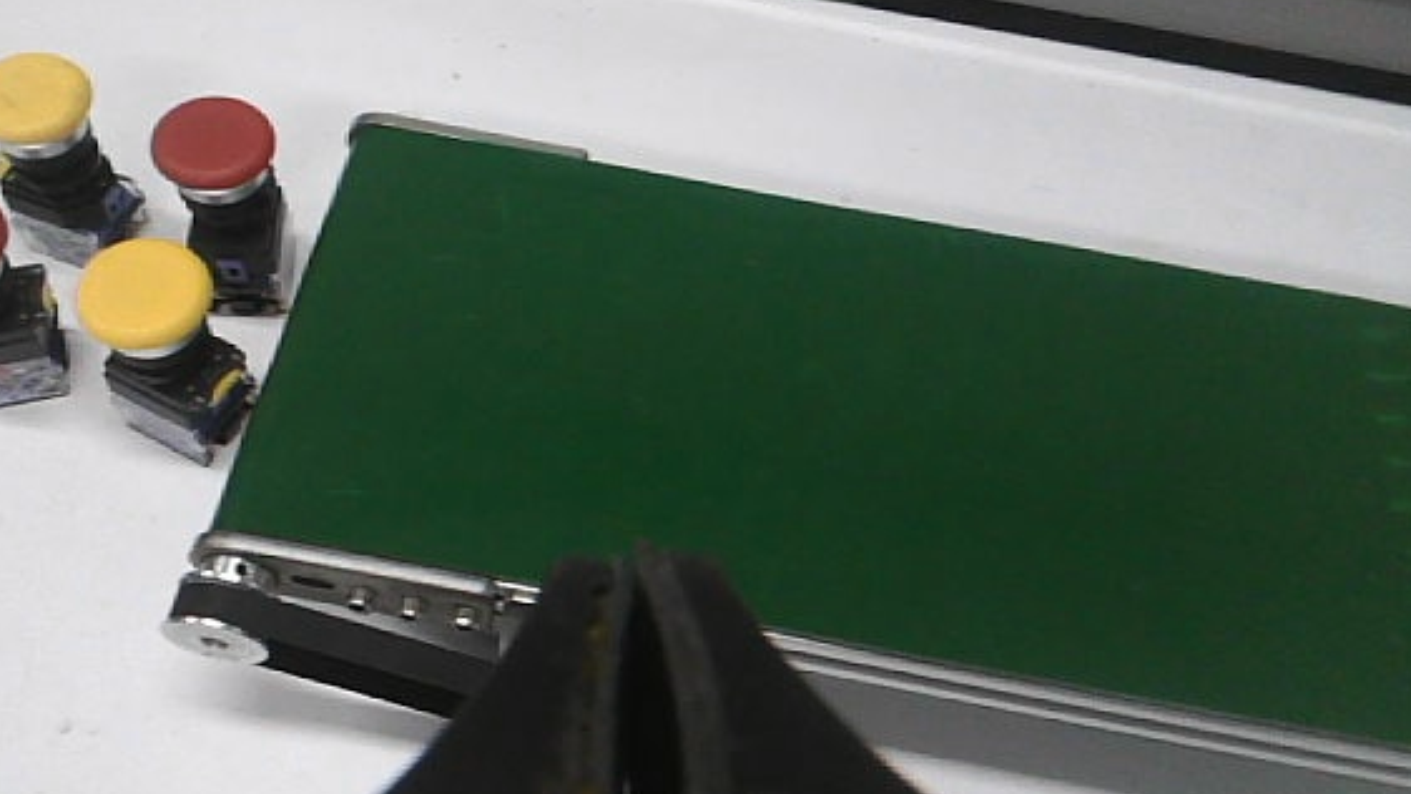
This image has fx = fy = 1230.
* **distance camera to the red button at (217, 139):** 388 millimeters
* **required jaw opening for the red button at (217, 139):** 37 millimeters
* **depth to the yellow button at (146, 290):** 356 millimeters
